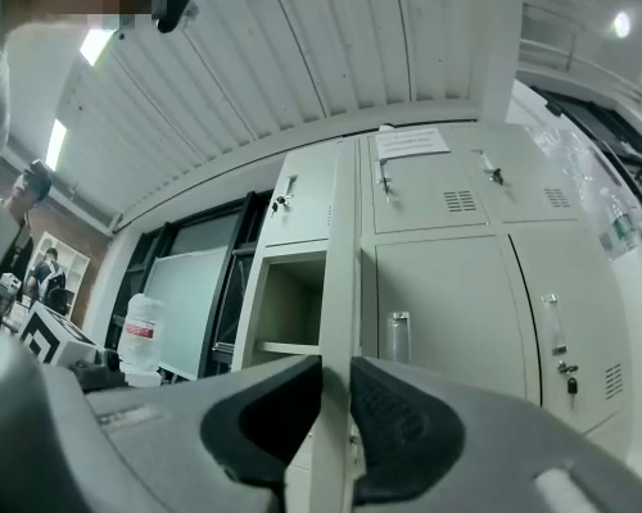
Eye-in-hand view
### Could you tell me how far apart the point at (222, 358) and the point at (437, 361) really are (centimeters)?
They're about 141.1 centimeters apart.

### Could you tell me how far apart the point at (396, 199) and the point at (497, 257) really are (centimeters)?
They're about 26.4 centimeters apart.

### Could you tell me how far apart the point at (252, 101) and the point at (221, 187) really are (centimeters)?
They're about 94.2 centimeters apart.

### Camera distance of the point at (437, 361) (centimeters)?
Around 26.5 centimeters.

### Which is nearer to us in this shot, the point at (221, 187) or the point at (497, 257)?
It's the point at (497, 257).

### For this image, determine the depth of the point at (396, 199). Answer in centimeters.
Estimated at 44.6 centimeters.

